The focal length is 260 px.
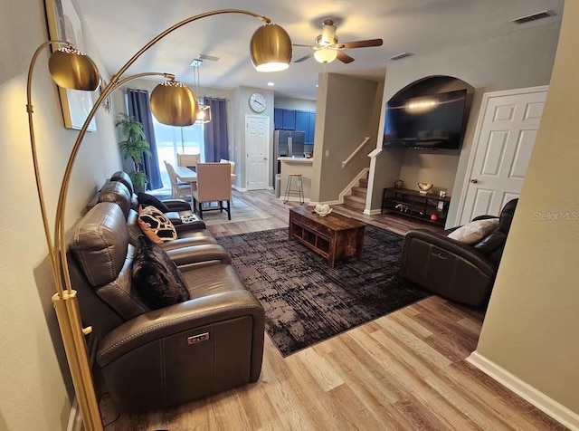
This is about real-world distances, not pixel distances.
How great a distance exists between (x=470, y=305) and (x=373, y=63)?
4.09m

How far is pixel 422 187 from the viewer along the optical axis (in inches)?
193

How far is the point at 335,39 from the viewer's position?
118 inches

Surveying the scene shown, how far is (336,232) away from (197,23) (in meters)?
2.91

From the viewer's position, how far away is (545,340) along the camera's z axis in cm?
145

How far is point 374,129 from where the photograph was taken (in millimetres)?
6125

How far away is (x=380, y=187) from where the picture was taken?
5.41 metres

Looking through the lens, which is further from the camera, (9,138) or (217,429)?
(217,429)

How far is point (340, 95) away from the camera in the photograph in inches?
213

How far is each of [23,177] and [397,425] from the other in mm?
2072

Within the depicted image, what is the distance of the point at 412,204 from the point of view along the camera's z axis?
4922 mm

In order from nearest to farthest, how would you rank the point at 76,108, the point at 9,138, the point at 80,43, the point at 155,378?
the point at 9,138, the point at 155,378, the point at 76,108, the point at 80,43

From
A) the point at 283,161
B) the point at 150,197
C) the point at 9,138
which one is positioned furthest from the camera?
the point at 283,161

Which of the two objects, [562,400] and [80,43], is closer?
[562,400]

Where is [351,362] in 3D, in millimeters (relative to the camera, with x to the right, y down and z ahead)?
(412, 977, 1737)

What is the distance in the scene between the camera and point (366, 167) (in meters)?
6.28

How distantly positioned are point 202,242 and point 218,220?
96.2 inches

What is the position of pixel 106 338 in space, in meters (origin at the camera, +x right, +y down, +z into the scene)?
(-0.82, 0.55, 1.17)

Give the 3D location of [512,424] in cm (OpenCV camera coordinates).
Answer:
(118, 111, 139)

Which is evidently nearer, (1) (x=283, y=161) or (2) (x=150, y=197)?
(2) (x=150, y=197)

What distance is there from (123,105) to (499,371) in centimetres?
783

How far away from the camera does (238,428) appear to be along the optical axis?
1.32 m

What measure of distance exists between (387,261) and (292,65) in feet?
12.0
